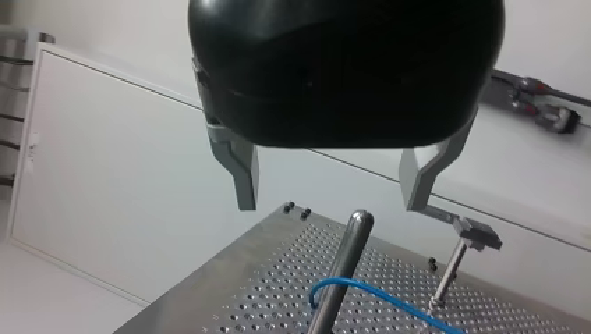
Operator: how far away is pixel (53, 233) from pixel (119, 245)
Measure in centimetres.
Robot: 24.9cm
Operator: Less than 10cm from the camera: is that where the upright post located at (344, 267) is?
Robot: no
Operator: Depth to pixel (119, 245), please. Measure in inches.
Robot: 53.5in
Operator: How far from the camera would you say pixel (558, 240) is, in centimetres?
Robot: 103.7cm
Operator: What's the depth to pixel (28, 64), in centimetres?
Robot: 158.5cm
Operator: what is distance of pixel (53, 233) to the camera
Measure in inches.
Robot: 55.6in
